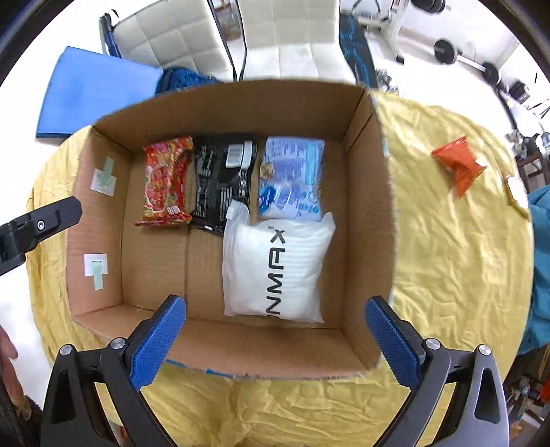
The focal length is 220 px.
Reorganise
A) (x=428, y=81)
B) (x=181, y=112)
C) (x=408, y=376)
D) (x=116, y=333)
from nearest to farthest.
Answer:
(x=408, y=376)
(x=116, y=333)
(x=181, y=112)
(x=428, y=81)

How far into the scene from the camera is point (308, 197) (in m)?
0.21

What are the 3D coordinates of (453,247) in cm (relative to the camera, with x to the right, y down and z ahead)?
(26.1, 3.1, 23.7)

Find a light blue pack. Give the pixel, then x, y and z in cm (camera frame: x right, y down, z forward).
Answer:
[294, 178], at (2.0, -4.8, 22.5)

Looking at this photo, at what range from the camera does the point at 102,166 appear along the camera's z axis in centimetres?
22.7

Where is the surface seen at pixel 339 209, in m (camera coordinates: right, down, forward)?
(0.077, -0.018, 0.253)

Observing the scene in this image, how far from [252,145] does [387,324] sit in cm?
24.3

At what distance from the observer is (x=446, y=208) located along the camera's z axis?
0.808 feet

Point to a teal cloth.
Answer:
[544,260]

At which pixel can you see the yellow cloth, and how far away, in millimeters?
(451, 260), 234 millimeters

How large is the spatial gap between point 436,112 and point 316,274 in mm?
360

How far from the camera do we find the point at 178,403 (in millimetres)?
237

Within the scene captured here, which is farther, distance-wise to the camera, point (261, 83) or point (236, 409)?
point (236, 409)

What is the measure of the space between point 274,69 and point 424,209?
73.8cm

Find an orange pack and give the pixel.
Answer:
(458, 164)

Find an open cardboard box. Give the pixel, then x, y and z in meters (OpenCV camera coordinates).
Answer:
(367, 221), at (0.086, -0.002, 0.190)

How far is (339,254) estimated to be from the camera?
247mm

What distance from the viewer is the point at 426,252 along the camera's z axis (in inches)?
9.54

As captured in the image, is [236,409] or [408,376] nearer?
[408,376]

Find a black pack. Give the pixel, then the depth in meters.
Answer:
(222,179), 0.250 meters

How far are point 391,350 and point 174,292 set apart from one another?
0.27 metres

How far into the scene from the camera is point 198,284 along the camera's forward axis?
0.26 meters

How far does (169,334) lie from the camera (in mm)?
88
